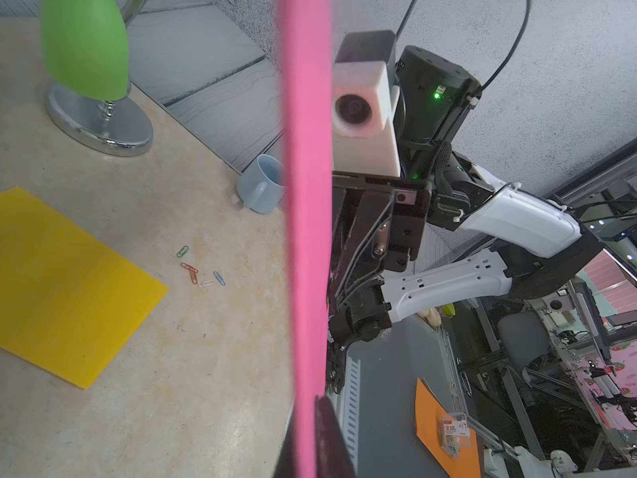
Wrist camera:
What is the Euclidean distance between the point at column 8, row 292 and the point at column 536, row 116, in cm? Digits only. 88.4
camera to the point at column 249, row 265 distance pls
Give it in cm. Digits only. 50.6
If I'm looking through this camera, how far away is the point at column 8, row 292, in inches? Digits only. 10.0
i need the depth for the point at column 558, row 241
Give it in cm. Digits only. 37.9
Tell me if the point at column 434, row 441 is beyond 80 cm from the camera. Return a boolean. false
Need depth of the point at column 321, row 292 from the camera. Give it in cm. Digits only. 8.2
